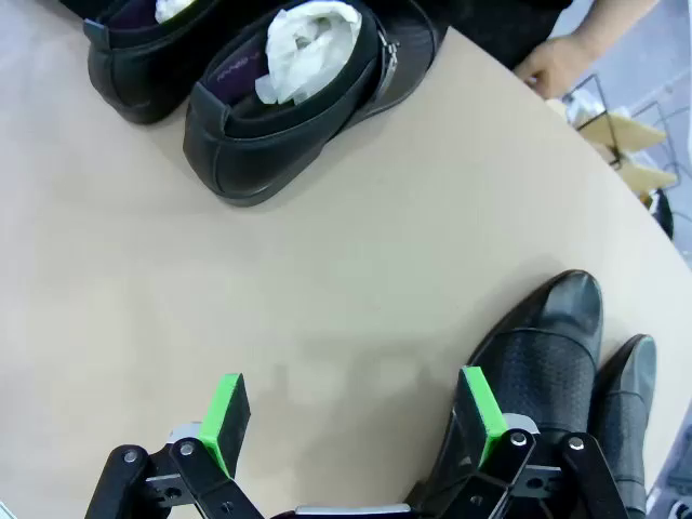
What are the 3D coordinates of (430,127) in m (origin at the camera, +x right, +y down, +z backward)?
(0.067, -0.113, -0.296)

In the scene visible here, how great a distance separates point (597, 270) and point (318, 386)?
26.0 cm

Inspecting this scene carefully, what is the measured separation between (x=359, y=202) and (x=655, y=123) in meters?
2.064

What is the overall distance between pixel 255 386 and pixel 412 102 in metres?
0.247

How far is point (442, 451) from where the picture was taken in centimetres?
24.8

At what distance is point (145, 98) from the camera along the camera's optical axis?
22.0 cm

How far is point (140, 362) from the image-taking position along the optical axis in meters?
0.236

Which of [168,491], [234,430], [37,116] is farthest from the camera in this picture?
[37,116]

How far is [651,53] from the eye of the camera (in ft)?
5.096

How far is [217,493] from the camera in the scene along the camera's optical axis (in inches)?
3.20

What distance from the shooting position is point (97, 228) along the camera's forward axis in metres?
0.244

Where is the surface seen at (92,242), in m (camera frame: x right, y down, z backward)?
(-0.184, -0.018, -0.242)

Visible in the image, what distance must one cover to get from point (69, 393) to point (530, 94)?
462mm

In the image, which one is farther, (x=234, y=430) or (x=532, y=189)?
(x=532, y=189)

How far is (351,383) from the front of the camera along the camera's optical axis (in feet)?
0.842

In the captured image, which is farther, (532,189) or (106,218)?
(532,189)

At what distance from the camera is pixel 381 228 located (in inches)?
10.89

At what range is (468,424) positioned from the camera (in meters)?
0.122

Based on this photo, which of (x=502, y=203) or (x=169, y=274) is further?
(x=502, y=203)

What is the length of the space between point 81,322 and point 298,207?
0.586ft

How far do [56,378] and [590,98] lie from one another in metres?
1.920

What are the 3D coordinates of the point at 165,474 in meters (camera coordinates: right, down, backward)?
(-0.049, 0.056, -0.089)

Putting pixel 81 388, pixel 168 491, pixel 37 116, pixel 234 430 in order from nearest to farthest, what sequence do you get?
pixel 168 491
pixel 234 430
pixel 81 388
pixel 37 116
